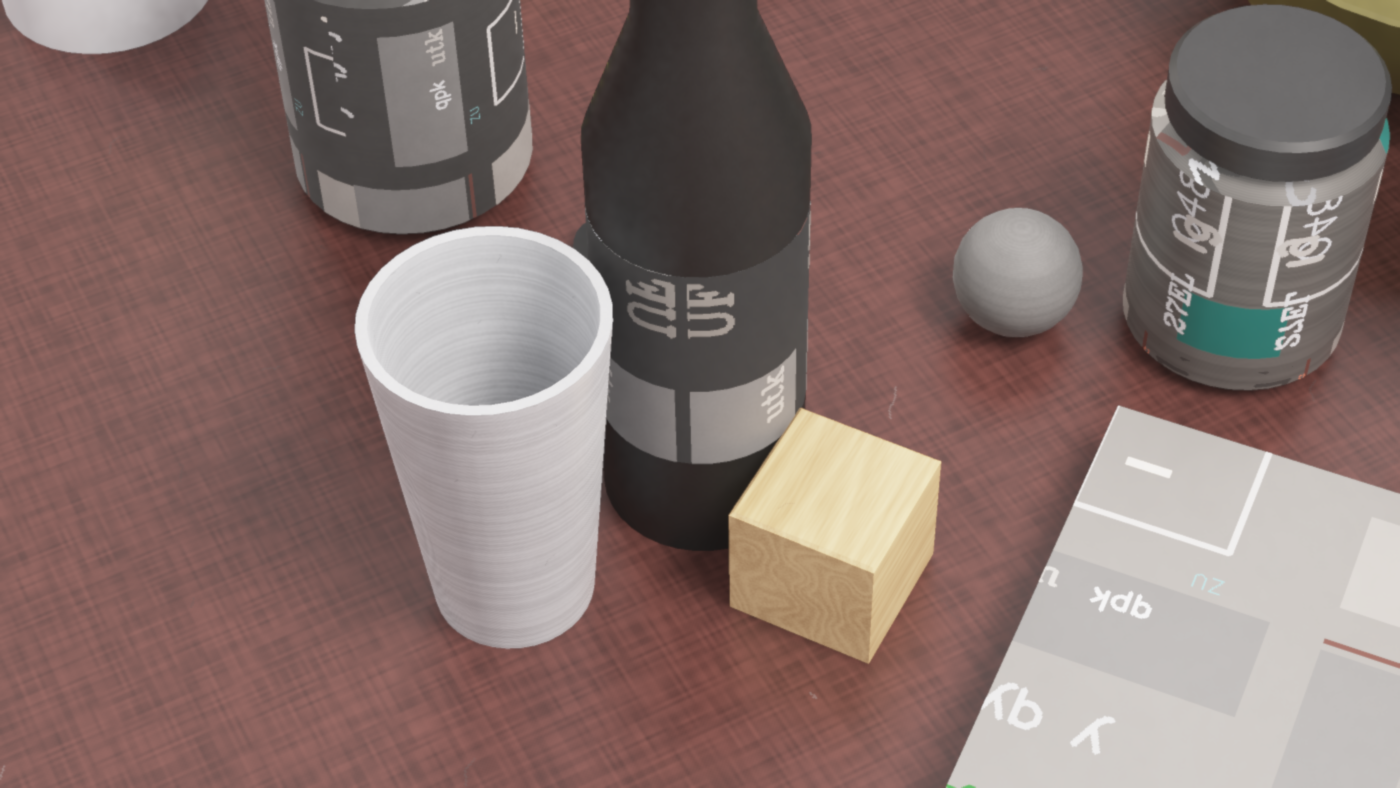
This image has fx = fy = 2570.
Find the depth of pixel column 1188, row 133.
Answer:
72.3 cm
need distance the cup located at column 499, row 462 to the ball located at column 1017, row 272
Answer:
19.7 cm
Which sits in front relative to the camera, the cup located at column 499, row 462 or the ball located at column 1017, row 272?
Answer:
the cup
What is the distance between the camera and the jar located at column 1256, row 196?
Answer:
72.0 cm
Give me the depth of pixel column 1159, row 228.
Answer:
75.3 cm
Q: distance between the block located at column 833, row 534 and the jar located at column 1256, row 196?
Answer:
15.4 cm
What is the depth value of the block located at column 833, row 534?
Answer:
69.6 cm
